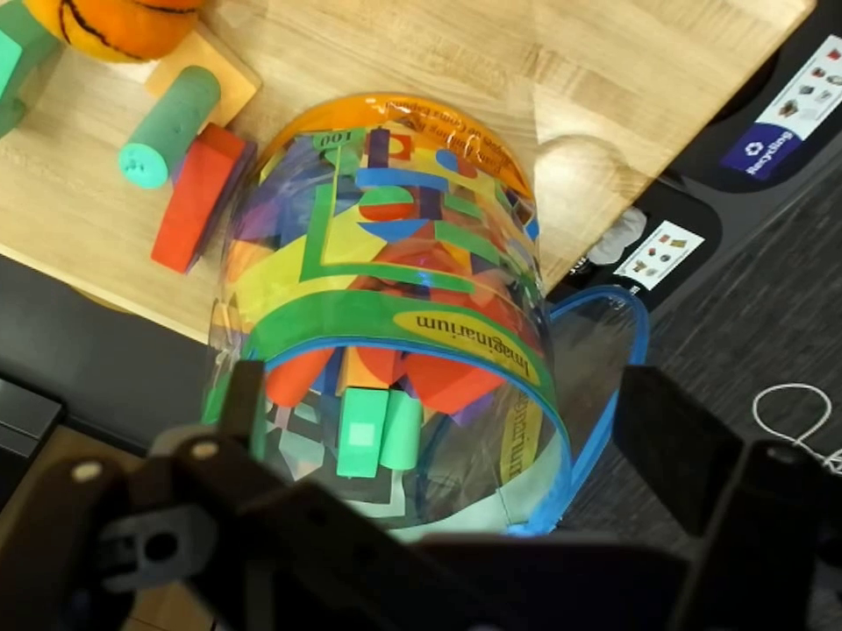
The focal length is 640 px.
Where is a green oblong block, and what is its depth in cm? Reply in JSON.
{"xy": [154, 150], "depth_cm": 45.3}
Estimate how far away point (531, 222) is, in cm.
53.9
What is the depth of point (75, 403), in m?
2.778
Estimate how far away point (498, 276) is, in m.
0.418
